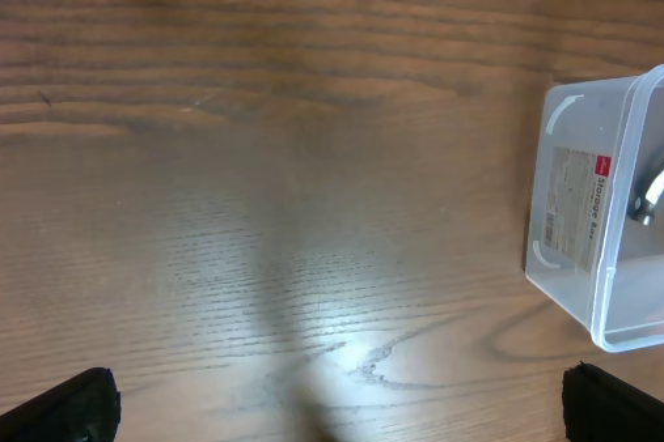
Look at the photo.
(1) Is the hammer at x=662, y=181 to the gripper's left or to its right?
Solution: From what I can see, right.
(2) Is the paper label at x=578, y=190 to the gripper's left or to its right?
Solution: From what I can see, right.
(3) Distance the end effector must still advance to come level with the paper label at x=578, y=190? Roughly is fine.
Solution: The paper label at x=578, y=190: 8 inches.
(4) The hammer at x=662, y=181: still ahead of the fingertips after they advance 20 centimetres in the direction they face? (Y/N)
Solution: Y
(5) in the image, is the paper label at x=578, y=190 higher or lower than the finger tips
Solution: The paper label at x=578, y=190 is higher in the image.
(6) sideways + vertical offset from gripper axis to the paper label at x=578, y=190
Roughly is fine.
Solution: Go 6 inches to the right and 1 inch down.
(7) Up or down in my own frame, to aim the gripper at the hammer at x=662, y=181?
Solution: To aim directly at the hammer at x=662, y=181, the end effector must shift, in its own frame, down.
